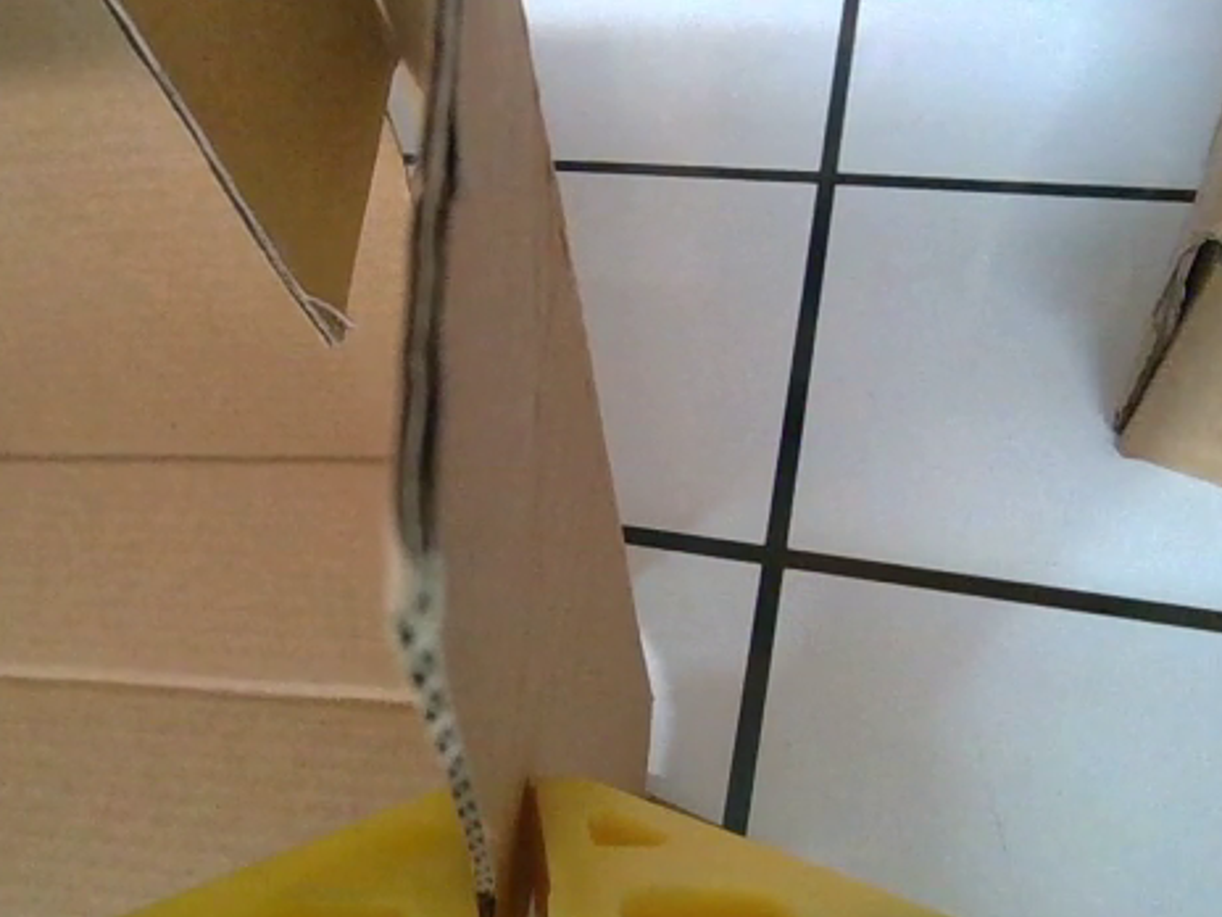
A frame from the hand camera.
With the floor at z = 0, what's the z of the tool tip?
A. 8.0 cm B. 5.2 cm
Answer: A. 8.0 cm
